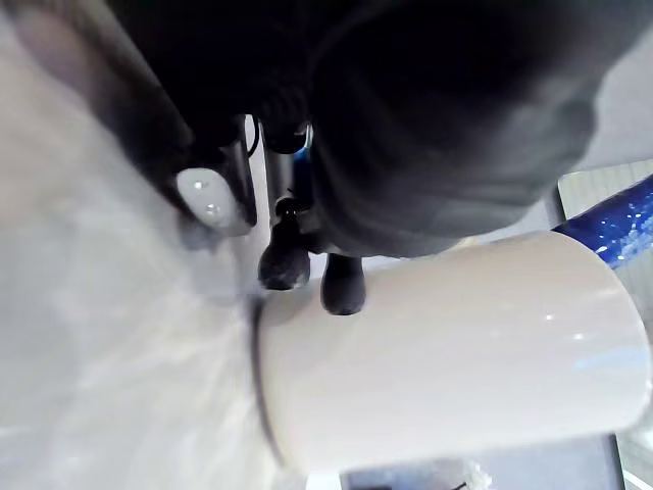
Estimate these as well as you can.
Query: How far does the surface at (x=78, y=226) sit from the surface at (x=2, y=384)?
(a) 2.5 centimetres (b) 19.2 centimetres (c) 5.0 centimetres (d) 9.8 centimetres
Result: (a)
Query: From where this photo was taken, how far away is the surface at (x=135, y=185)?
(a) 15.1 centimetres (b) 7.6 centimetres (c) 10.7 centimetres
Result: (b)
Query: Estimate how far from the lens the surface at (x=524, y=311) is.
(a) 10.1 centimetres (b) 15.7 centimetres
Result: (a)
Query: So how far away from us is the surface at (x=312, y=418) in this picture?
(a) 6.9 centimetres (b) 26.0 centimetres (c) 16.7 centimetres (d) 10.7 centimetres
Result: (d)
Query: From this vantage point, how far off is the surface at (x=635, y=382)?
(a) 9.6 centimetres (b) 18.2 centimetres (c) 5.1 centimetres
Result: (a)
